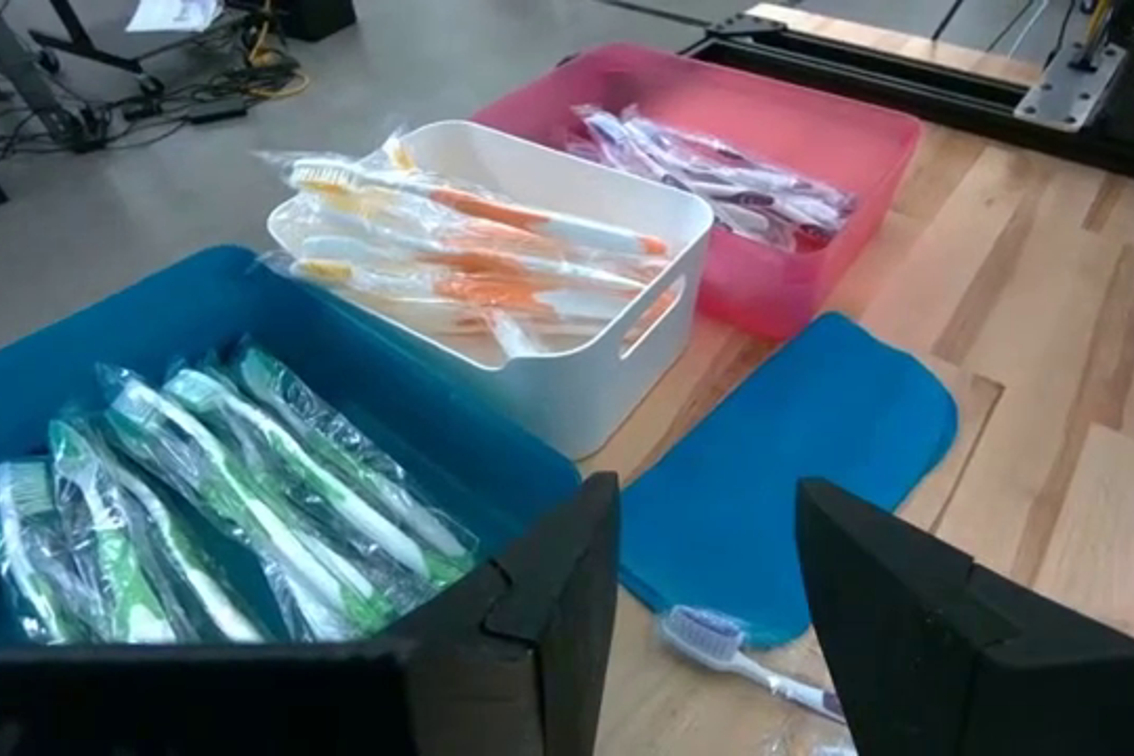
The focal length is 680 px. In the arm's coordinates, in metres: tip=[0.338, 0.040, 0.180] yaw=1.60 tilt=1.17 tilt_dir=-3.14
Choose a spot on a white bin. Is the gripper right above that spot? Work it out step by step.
White bin: at (572, 391)
Spot straight below the gripper: below the image
Offset right in the image ≈ -0.035 m
Offset up in the image ≈ 0.142 m
Image right, in the arm's axes = (cos(yaw), sin(yaw)) = (cos(1.60), sin(1.60)) = (-0.029, 1.000)
Image up, in the arm's axes = (-sin(yaw), cos(yaw)) = (-1.000, -0.029)
Move = offset right · image right + offset up · image up = -0.035 · (-0.029, 1.000) + 0.142 · (-1.000, -0.029) = (-0.141, -0.039) m
Target = tip + move = (0.338, 0.040) + (-0.141, -0.039) = (0.197, 0.001) m
Length of the move = √((-0.141)² + (-0.039)²) = 0.146 m
Lined up (within 0.02 m)? 0.146 ≥ 0.02, so no
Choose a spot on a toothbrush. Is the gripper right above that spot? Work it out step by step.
Toothbrush: at (320, 175)
Spot straight below the gripper: below the image
Offset right in the image ≈ -0.162 m
Offset up in the image ≈ 0.236 m
Image right, in the arm's axes = (cos(yaw), sin(yaw)) = (cos(1.60), sin(1.60)) = (-0.029, 1.000)
Image up, in the arm's axes = (-sin(yaw), cos(yaw)) = (-1.000, -0.029)
Move = offset right · image right + offset up · image up = -0.162 · (-0.029, 1.000) + 0.236 · (-1.000, -0.029) = (-0.231, -0.169) m
Target = tip + move = (0.338, 0.040) + (-0.231, -0.169) = (0.107, -0.129) m
Length of the move = √((-0.231)² + (-0.169)²) = 0.286 m
Lined up (within 0.02 m)? 0.286 ≥ 0.02, so no
